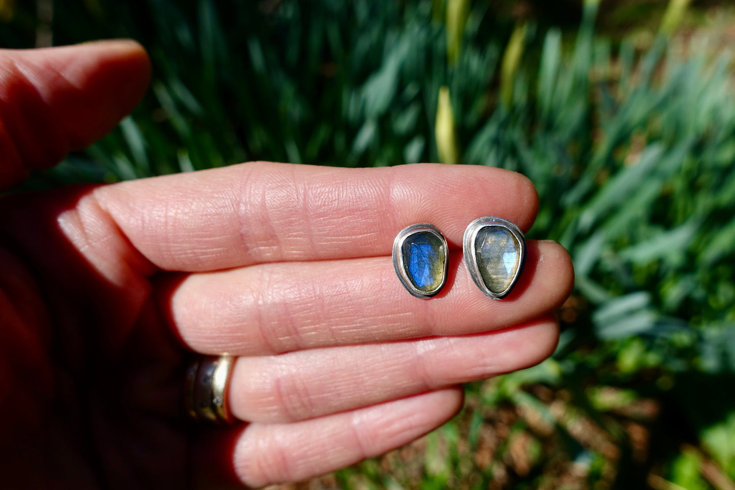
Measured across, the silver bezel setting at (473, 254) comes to 0.4in.
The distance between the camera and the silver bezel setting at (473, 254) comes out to 3.9in.
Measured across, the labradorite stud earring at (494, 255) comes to 0.4in.
